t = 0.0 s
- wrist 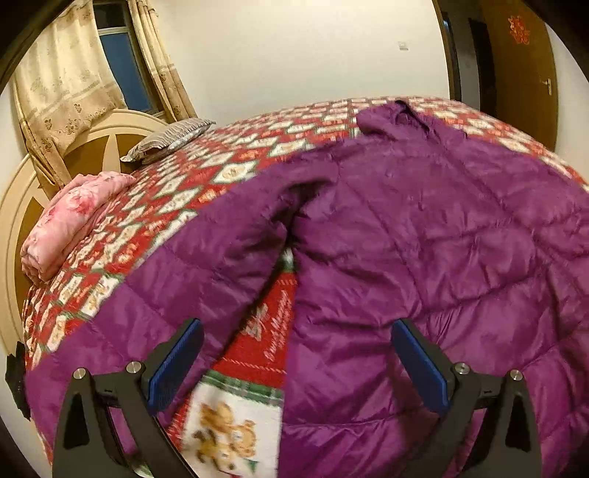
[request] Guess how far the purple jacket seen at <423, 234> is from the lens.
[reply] Roughly 162 mm from the viewpoint.
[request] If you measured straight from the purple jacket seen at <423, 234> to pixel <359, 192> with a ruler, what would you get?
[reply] Roughly 82 mm in a straight line.
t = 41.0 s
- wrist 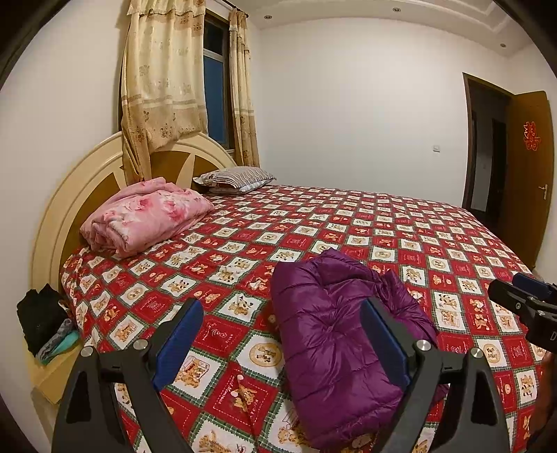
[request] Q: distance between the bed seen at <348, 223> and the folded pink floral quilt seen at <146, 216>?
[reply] Straight line: 789 mm.
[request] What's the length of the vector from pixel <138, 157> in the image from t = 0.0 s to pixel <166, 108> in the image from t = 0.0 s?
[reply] Estimated: 643 mm.
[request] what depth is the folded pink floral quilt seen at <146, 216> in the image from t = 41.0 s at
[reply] The folded pink floral quilt seen at <146, 216> in the image from t = 41.0 s sits about 658 mm away.
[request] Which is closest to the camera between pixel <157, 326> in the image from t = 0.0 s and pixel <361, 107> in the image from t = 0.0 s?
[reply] Closer: pixel <157, 326> in the image from t = 0.0 s
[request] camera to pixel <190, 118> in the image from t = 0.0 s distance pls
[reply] 1244 mm or so.
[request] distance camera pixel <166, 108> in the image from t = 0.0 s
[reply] Close to 1300 mm.
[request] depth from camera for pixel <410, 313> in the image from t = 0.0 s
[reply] Around 122 mm.
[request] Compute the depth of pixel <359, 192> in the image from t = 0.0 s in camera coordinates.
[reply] It's about 218 mm away.
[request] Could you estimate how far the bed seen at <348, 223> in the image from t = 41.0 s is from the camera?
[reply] 861 mm or so.
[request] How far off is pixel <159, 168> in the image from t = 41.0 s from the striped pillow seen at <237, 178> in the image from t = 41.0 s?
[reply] About 526 mm, straight-line.
